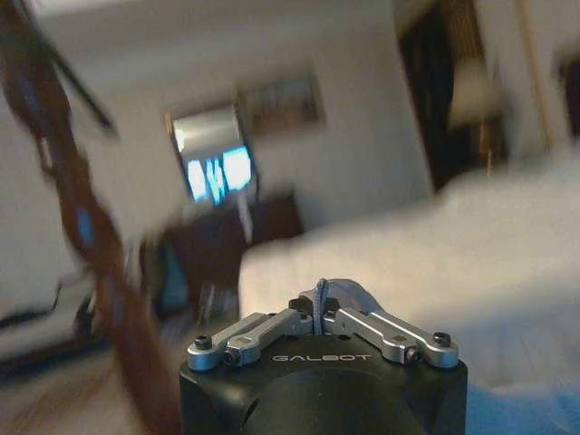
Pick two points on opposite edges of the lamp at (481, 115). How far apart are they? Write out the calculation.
Actual size ≈ 37.3 cm
Edge pixels: (450, 117), (501, 114)
Size in the image = √((501 − 450)² + (117 − 114)²) = 51 px
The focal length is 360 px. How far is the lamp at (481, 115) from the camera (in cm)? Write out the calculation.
Depth = focal length × actual size ÷ size in the image = 360 × 37.3 ÷ 51 = 263.3 cm
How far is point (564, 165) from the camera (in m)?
1.642
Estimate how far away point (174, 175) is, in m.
3.529
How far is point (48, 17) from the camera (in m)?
2.474
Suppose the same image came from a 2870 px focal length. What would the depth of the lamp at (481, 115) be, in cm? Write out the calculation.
Depth = focal length × actual size ÷ size in the image = 2870 × 37.3 ÷ 51 = 2099.0 cm
